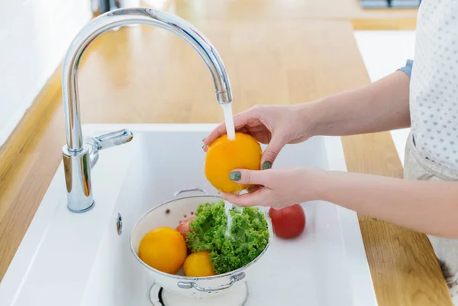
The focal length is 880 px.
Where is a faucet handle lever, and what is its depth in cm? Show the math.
Position in the image: (107, 142)
Edges: (89, 151), (130, 131)
Apparent size = √((130 - 89)² + (151 - 131)²) = 46 px
Physical size ≈ 8.0 cm
Distance from the camera = focal length × physical size / apparent size = 880 × 8.0 / 46 = 153.0 cm
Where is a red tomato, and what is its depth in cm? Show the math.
Position in the image: (288, 221)
Edges: (272, 222), (304, 219)
Apparent size = √((304 - 272)² + (222 - 219)²) = 32 px
Physical size ≈ 6.5 cm
Distance from the camera = focal length × physical size / apparent size = 880 × 6.5 / 32 = 178.8 cm
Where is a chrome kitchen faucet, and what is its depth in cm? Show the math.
Position in the image: (71, 104)
Edges: (68, 206), (175, 15)
Apparent size = √((175 - 68)² + (206 - 15)²) = 219 px
Physical size ≈ 35.4 cm
Distance from the camera = focal length × physical size / apparent size = 880 × 35.4 / 219 = 142.2 cm
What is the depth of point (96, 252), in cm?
147.4
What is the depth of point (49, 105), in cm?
194.7
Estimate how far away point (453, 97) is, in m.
1.492
